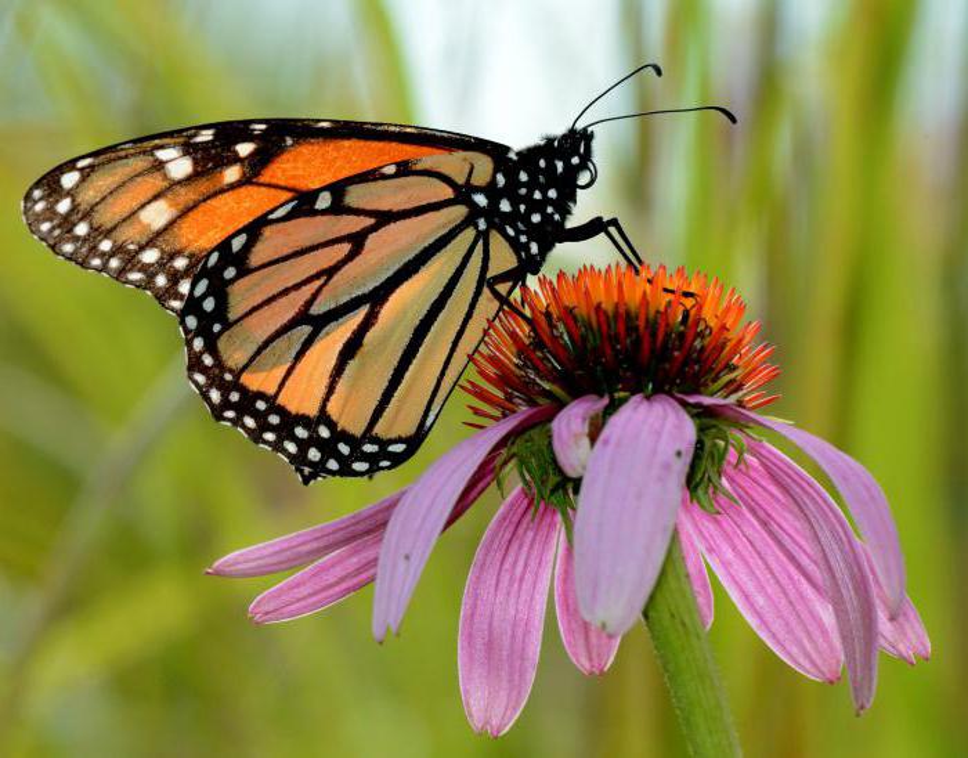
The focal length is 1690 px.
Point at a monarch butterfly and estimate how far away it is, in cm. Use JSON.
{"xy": [327, 263], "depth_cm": 21.5}
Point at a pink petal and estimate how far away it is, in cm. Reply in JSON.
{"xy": [833, 567], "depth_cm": 15.3}
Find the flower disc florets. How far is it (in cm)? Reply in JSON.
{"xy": [624, 360], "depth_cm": 17.5}
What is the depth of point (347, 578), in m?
0.17
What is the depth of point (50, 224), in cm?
20.9
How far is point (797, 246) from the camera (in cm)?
23.9
